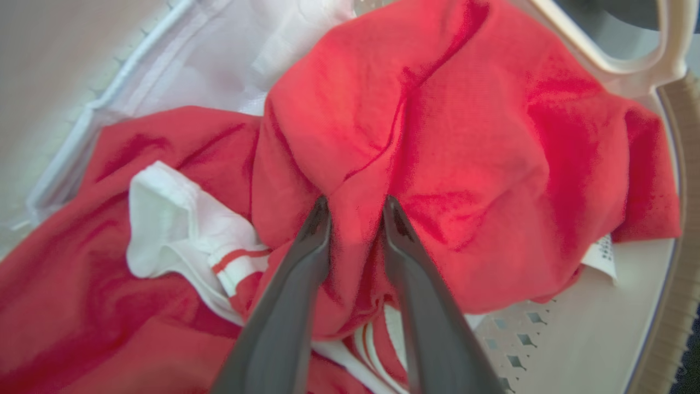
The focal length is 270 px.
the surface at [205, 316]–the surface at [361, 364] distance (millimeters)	62
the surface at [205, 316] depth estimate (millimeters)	100
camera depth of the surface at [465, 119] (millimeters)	98
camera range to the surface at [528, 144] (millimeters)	96
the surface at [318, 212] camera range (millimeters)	94
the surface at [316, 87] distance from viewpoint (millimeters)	102
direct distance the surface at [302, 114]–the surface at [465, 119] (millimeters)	61
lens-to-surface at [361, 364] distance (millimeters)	98
